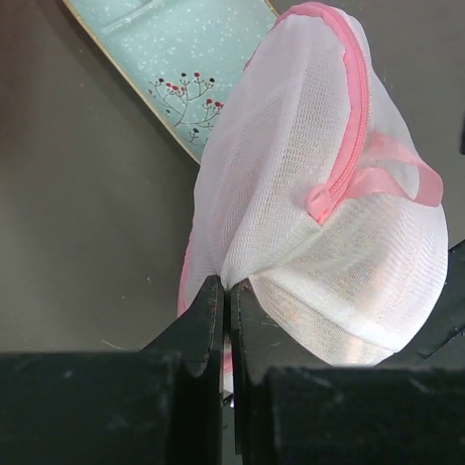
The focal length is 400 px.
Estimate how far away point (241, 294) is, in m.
0.121
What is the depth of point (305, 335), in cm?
16.3
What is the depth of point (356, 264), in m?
0.154
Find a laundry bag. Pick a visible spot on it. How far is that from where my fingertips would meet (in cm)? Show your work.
Where the fingertips would meet: pixel (228, 285), depth ≈ 14.9 cm
Laundry bag: pixel (318, 209), depth ≈ 12.2 cm
Forward = object depth − fingertip depth = 12.2 − 14.9 = -2.7 cm
Right of the fingertips ≈ 2.8 cm
Down from the fingertips ≈ -2.7 cm
Total distance = √(forward² + right² + down²) = √((-2.7)² + 2.8² + (-2.7)²) = 4.7 cm
